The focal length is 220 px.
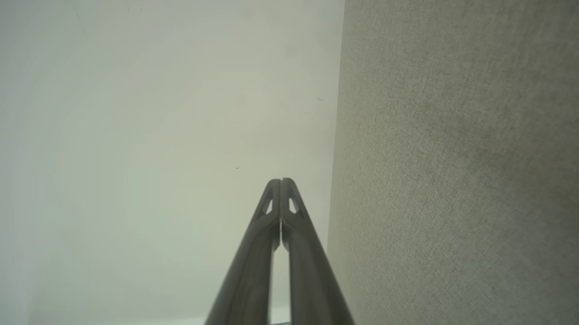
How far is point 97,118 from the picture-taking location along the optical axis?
35.2 cm

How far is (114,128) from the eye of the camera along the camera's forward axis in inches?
14.05

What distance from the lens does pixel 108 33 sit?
323 mm

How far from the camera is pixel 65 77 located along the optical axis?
1.072ft

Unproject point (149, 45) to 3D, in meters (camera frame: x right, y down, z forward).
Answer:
(-0.208, -0.200, 0.327)

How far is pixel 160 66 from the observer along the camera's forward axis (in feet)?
1.111

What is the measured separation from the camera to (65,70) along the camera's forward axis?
324mm

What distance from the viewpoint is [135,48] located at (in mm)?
328

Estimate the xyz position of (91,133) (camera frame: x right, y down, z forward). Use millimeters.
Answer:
(-322, -75, 356)

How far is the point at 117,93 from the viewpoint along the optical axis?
13.75 inches

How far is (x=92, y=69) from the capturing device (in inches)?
13.23
